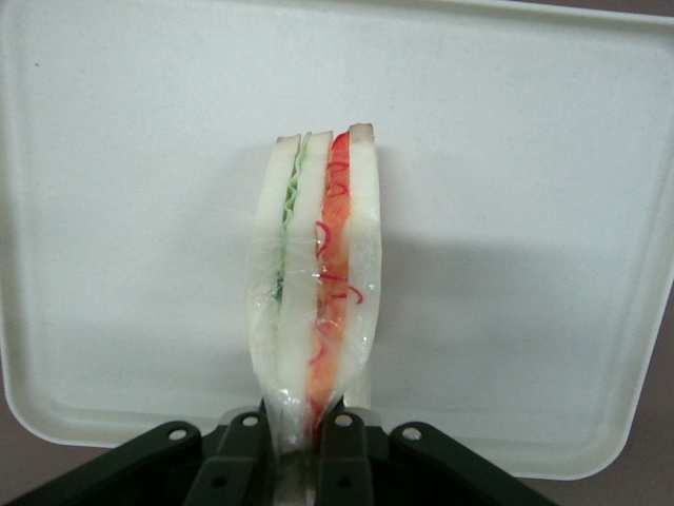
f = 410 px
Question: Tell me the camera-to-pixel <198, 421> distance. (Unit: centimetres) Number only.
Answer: 25.7

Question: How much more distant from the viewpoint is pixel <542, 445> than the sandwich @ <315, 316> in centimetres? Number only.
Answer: 12.4

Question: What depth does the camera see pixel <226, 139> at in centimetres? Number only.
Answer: 22.0

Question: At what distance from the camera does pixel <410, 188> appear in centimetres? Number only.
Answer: 22.5

